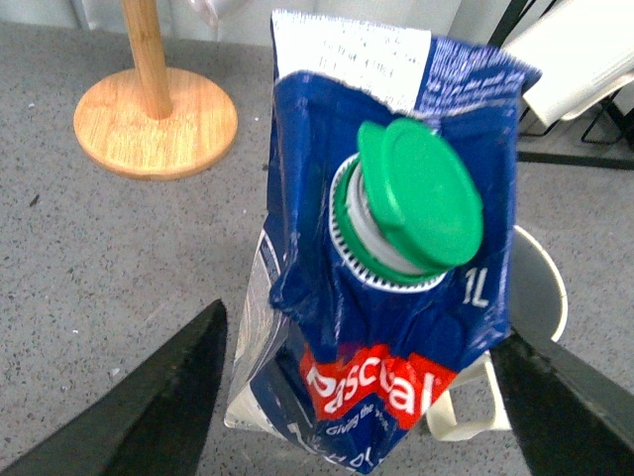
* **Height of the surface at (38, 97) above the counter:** 0 cm
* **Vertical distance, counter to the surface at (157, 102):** 3 cm
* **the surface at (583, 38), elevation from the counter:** 12 cm
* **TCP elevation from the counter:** 15 cm
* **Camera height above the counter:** 25 cm
